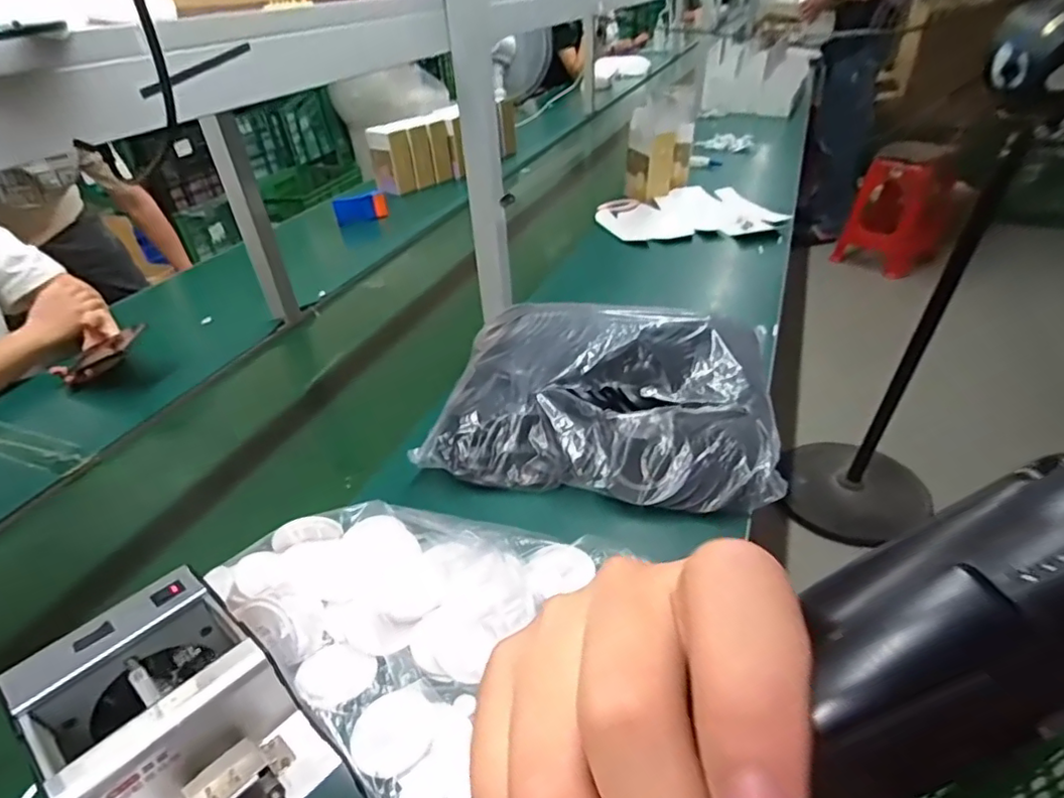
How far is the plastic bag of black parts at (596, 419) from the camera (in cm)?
73.8
